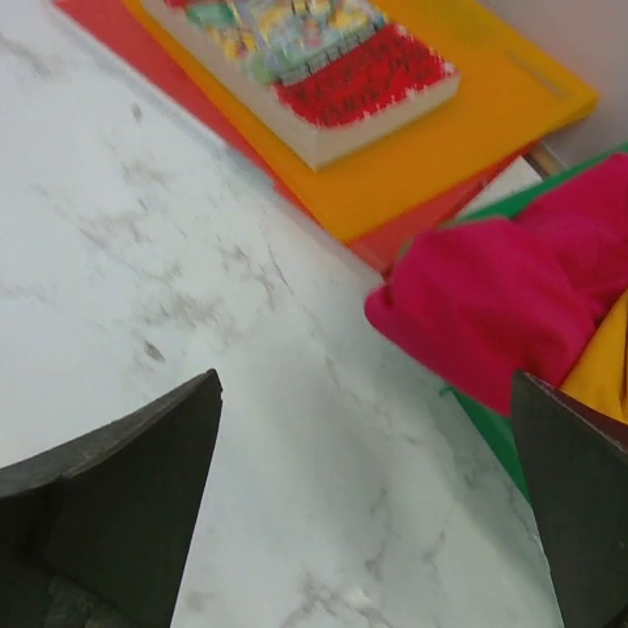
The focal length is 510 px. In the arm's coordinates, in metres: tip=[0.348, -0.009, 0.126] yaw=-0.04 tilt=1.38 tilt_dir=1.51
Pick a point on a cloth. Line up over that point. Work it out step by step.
Cloth: at (487, 300)
Spot straight below the gripper: (339, 474)
Error right in the image ≈ 0.051 m
Error up in the image ≈ 0.047 m
Image right, in the arm's axes = (cos(yaw), sin(yaw)) = (cos(-0.04), sin(-0.04)) = (0.999, -0.040)
Image up, in the arm's axes = (-sin(yaw), cos(yaw)) = (0.040, 0.999)
Move = error right * image right + error up * image up = 0.051 * (0.999, -0.040) + 0.047 * (0.040, 0.999) = (0.053, 0.045) m
Goal = tip + move = (0.348, -0.009) + (0.053, 0.045) = (0.401, 0.036) m
Length of the move = sqrt(0.053^2 + 0.045^2) = 0.070 m
Lined up before moving (within 0.02 m)? 0.070 >= 0.02, so no
